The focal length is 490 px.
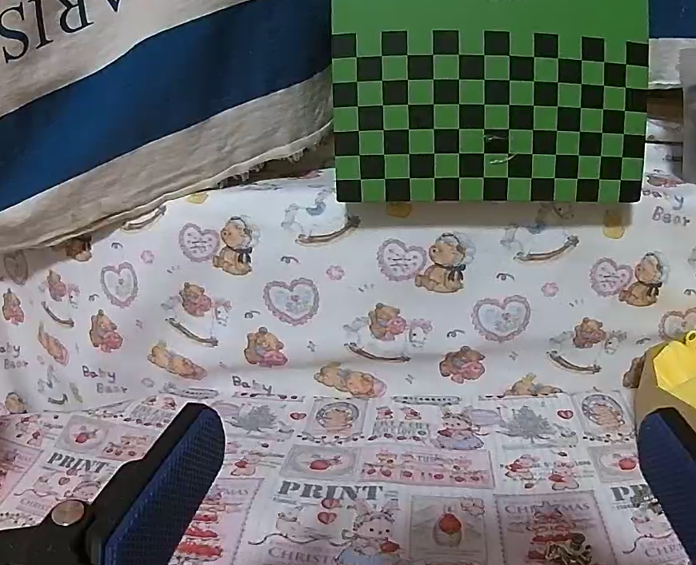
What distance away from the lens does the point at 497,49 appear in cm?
22.1

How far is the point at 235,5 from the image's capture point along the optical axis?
260 millimetres

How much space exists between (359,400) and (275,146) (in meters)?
0.180

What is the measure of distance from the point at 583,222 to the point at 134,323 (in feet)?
1.022

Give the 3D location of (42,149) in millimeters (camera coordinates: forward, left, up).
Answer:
(274, 207, 84)

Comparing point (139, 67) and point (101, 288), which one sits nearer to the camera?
point (139, 67)

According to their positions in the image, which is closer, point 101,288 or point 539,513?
point 539,513

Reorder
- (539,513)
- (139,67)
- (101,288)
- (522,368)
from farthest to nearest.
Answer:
(101,288) > (522,368) > (139,67) > (539,513)

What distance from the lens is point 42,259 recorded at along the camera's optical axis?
13.36 inches

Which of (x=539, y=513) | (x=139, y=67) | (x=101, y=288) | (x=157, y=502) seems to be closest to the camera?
(x=157, y=502)

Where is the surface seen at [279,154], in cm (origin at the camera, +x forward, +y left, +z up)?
(32.5, 4.8, 8.6)

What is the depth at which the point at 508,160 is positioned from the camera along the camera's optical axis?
0.797 ft

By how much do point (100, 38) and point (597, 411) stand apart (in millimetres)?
401

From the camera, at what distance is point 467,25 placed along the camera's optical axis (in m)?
0.218

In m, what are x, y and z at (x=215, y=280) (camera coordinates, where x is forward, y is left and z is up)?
(0.317, 0.088, 0.001)

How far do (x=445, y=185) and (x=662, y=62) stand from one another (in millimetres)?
244

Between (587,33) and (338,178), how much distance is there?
15.6 centimetres

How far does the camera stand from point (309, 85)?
12.19 inches

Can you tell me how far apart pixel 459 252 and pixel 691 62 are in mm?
223

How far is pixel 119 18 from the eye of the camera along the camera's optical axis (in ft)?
0.836

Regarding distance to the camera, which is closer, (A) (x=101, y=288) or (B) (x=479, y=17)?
(B) (x=479, y=17)

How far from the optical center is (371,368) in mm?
320

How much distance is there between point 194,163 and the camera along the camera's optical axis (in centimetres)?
30.3
